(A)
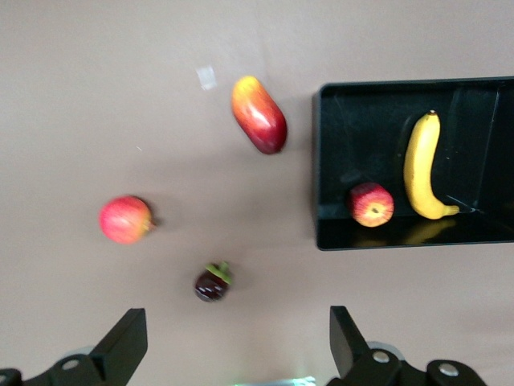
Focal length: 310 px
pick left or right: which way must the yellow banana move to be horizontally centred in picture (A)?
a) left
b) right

a) left

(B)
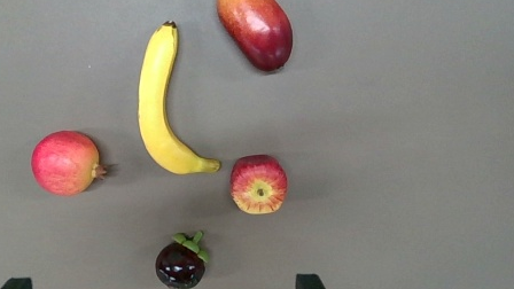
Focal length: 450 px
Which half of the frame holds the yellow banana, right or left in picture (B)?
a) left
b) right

a) left

